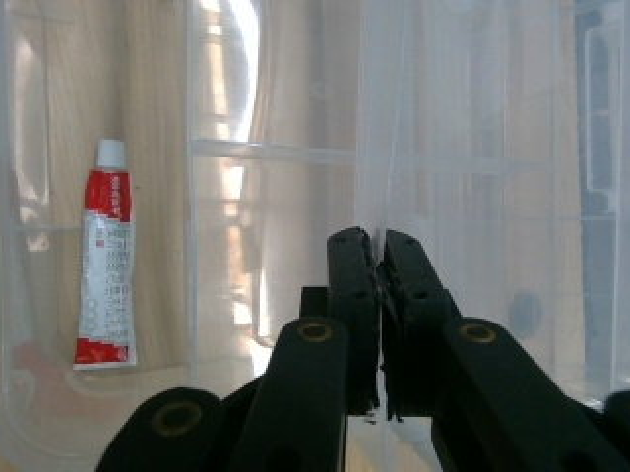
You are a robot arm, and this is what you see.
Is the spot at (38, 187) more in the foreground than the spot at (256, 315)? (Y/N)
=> Y.
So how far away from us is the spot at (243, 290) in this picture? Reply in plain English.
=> Maybe 29.6 centimetres.
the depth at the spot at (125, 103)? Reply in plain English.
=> 26.7 centimetres, roughly.
